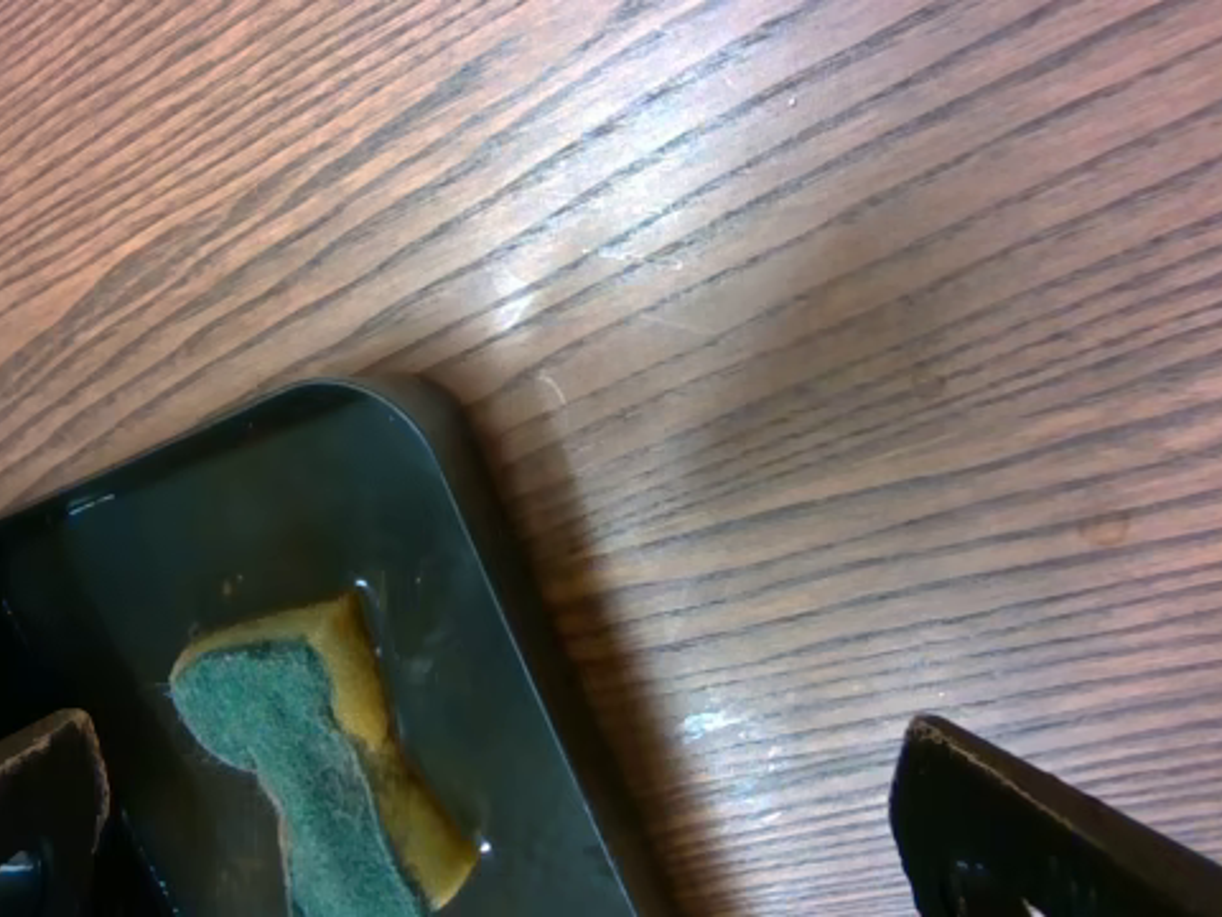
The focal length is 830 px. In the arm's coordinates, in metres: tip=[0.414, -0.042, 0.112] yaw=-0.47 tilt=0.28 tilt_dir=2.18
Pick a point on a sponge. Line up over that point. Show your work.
Sponge: at (278, 686)
Going straight down, the gripper lands at: (616, 458)
Gap right in the picture: about -0.080 m
Gap up in the picture: about -0.059 m
Picture right, in the arm's axes = (cos(yaw), sin(yaw)) = (cos(-0.47), sin(-0.47)) = (0.892, -0.453)
Picture up, in the arm's axes = (-sin(yaw), cos(yaw)) = (0.453, 0.892)
Move = gap right * picture right + gap up * picture up = -0.080 * (0.892, -0.453) + (-0.059) * (0.453, 0.892) = (-0.098, -0.016) m
Target = tip + move = (0.414, -0.042) + (-0.098, -0.016) = (0.316, -0.058) m
Distance to move = sqrt((-0.098)^2 + (-0.016)^2) = 0.099 m
Already lined up (within 0.02 m)? 0.099 >= 0.02, so no
